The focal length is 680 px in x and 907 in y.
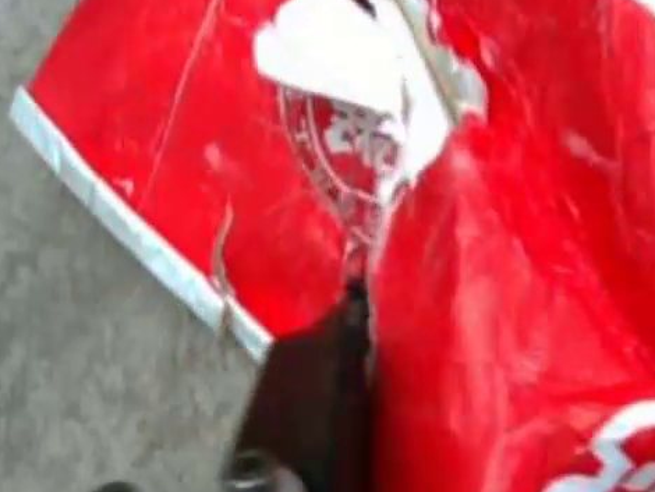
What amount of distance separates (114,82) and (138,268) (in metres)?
0.032

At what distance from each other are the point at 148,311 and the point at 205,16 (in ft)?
0.167

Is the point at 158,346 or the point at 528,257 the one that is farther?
the point at 158,346

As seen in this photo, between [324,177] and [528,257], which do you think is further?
[324,177]

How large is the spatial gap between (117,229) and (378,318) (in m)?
0.072

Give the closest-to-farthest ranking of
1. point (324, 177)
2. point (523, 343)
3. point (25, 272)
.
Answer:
point (523, 343) < point (324, 177) < point (25, 272)

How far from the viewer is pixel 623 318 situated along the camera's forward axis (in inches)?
3.63

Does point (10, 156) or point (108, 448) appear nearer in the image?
point (108, 448)

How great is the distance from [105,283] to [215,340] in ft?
0.111

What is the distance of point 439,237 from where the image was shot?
0.337ft

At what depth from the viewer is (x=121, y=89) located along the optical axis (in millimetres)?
156

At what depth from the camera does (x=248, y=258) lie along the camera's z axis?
143 millimetres

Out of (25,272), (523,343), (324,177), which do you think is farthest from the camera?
(25,272)

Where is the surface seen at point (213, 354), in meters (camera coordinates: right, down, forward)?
(-0.024, 0.018, 0.151)

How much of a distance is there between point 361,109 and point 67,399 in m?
0.084

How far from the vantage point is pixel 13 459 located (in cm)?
15.7

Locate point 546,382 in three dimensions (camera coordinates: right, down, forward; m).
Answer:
(0.030, 0.014, 0.090)

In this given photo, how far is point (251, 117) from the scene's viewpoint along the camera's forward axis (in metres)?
0.143

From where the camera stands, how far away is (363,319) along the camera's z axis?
11.4 cm

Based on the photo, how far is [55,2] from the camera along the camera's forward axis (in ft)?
0.701

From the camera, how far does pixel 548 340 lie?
91 mm

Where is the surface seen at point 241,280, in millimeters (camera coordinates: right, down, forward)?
(-17, 6, 143)

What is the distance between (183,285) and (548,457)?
8.7 centimetres
